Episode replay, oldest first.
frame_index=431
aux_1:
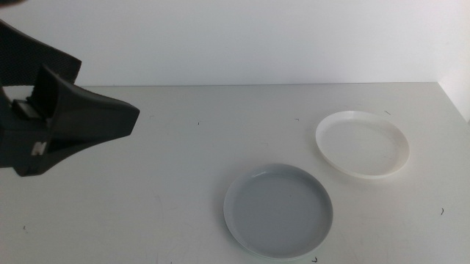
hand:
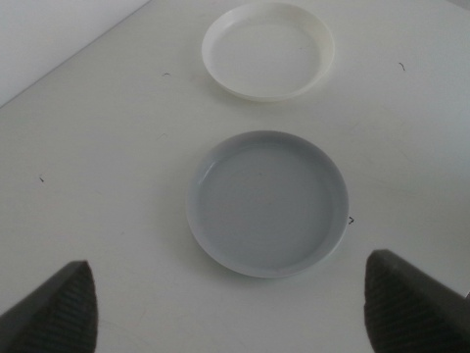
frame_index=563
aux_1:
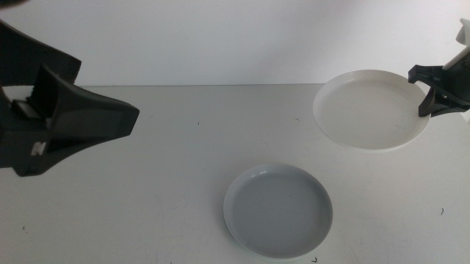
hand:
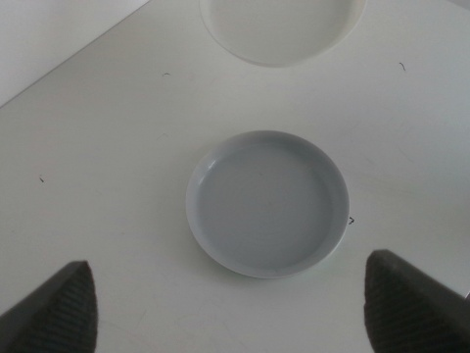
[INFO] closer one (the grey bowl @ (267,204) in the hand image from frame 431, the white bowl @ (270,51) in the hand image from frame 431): grey bowl
